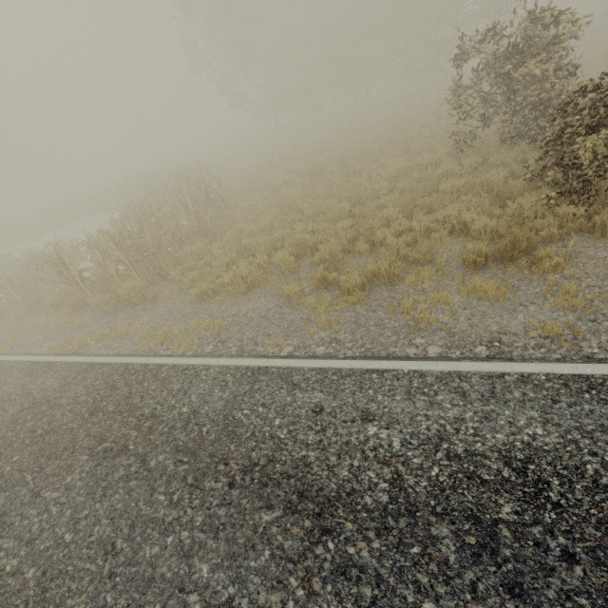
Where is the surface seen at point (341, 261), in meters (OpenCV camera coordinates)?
(0.83, -0.94, 6.74)

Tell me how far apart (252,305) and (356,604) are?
17.3 feet

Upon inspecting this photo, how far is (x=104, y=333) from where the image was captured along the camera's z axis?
7629mm

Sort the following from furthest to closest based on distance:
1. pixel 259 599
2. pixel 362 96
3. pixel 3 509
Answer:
pixel 362 96
pixel 3 509
pixel 259 599

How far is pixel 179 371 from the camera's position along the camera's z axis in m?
5.43

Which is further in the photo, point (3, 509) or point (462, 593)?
point (3, 509)

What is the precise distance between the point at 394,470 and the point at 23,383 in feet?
25.6

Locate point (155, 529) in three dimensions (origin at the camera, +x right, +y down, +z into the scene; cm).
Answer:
(-160, 243, 327)

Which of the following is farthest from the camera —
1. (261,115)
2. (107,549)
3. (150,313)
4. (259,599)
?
(261,115)

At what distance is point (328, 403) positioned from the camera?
4.00m

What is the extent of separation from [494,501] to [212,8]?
114 ft

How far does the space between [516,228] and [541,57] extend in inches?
215

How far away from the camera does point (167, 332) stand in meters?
6.79

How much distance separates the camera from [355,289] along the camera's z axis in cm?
570

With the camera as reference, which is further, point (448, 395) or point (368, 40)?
point (368, 40)

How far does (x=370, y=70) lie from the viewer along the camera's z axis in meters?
28.0

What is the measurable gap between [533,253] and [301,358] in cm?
465

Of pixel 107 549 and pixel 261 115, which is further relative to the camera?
pixel 261 115

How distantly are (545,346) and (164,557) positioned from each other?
5041 mm

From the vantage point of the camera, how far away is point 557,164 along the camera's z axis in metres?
6.68

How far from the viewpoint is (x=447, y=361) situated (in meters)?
4.07
